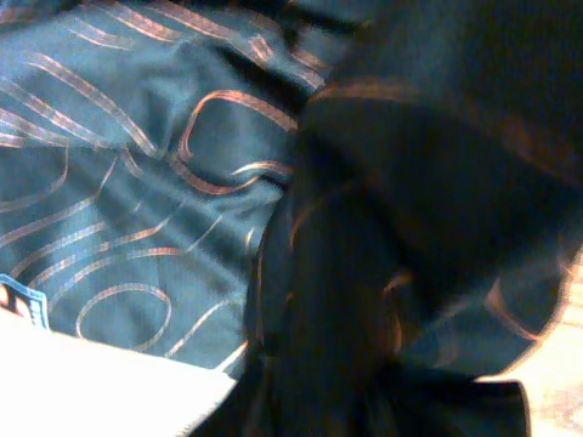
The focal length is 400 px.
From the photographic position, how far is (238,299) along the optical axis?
0.567 feet

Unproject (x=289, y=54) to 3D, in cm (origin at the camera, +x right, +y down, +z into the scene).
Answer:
(0.0, -5.4, 12.8)

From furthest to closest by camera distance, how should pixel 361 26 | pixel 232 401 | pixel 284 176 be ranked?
pixel 284 176, pixel 361 26, pixel 232 401

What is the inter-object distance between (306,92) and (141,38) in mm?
57

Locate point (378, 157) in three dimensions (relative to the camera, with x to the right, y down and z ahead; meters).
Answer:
(0.030, -0.021, 0.135)

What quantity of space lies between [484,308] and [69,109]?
0.554ft

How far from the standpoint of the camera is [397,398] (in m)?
0.061

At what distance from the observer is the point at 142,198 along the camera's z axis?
156 mm

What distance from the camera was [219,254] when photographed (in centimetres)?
16.4

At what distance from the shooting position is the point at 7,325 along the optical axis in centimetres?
20.1

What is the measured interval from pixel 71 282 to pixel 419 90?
0.164m

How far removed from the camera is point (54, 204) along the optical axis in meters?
0.164

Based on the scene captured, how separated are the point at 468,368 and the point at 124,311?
0.152m

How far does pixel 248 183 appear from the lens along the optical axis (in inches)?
5.77

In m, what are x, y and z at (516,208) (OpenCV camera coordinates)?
(0.082, -0.004, 0.137)

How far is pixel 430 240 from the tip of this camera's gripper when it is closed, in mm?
69

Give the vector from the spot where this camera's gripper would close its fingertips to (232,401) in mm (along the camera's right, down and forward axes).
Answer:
(-16, -6, -32)

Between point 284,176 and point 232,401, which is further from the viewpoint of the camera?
point 284,176

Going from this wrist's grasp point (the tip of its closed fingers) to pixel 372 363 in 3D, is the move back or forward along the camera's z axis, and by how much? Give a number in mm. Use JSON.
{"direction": "back", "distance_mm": 19}

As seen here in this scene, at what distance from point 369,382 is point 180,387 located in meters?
0.154

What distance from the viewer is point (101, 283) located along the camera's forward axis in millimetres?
177

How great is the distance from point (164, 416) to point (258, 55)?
18.8cm

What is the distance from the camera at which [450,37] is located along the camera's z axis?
11.9 centimetres

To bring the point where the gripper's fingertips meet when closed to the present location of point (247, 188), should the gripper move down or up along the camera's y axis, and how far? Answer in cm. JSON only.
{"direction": "up", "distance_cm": 4.5}

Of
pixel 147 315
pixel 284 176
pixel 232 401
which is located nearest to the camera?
pixel 232 401

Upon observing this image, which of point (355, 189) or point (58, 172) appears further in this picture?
point (58, 172)

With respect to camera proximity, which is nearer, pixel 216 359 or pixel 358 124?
pixel 358 124
